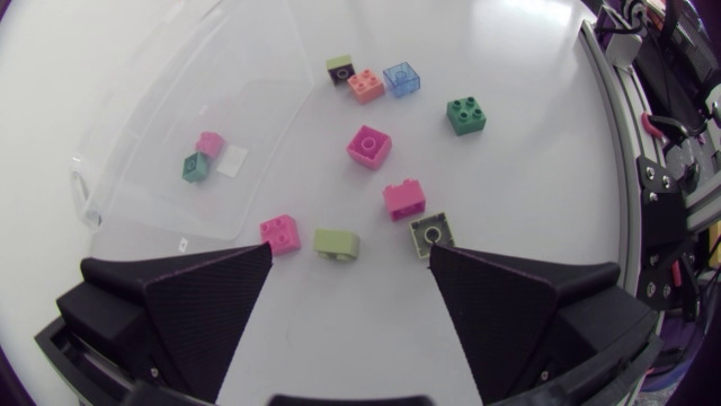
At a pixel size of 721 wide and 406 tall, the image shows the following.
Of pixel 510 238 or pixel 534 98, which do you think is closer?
pixel 510 238

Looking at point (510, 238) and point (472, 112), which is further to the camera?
point (472, 112)

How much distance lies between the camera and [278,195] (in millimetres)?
267

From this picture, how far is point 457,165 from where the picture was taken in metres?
0.230

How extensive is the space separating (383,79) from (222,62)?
192 mm

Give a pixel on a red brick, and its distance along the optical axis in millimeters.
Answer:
[279,235], 225 millimeters

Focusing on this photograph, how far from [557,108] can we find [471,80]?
0.115 m

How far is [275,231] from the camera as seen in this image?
232mm

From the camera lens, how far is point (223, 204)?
0.927ft

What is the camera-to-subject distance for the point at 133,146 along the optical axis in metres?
0.113

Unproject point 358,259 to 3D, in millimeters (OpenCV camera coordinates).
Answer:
(8, 68, 221)

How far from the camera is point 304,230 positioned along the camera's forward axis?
0.803 feet

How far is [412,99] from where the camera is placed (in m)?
0.272

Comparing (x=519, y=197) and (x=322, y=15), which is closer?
(x=519, y=197)

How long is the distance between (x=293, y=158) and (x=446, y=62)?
224mm

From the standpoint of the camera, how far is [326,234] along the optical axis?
20.5 cm

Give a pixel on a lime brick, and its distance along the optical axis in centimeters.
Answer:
(337, 244), 20.0 centimeters

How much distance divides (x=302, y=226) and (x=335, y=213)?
35 mm

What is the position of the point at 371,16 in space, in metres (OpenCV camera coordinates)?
(0.035, -0.278, 0.359)
